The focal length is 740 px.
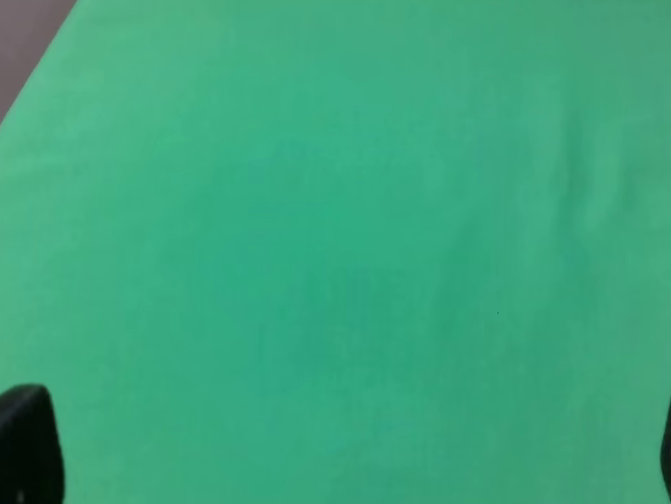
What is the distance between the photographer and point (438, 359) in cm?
37.4

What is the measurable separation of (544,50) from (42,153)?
0.30 meters

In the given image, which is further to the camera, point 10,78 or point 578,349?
point 10,78

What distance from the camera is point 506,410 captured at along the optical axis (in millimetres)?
363

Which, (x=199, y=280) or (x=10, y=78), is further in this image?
(x=10, y=78)

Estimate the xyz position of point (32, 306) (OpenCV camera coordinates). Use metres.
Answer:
(-0.159, 0.029, 0.392)

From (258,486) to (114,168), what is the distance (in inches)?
7.76

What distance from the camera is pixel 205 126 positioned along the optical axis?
43.7cm

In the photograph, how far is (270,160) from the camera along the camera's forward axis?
0.43 m

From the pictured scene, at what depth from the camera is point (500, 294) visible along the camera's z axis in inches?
15.27

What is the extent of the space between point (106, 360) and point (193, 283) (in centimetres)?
5.8

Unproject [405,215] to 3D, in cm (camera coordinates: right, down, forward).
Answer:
(3.8, -2.0, 40.9)

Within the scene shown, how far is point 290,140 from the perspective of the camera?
0.43m

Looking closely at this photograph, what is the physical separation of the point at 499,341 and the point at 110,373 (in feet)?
0.64

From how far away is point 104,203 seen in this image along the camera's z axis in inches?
16.42

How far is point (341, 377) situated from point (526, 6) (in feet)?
0.87

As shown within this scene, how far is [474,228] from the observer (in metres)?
0.41

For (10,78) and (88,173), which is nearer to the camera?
(88,173)

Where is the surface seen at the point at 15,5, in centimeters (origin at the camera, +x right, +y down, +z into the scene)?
(-24.7, -19.0, 57.3)

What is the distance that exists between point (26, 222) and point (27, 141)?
0.175ft

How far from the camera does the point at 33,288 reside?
1.302 ft
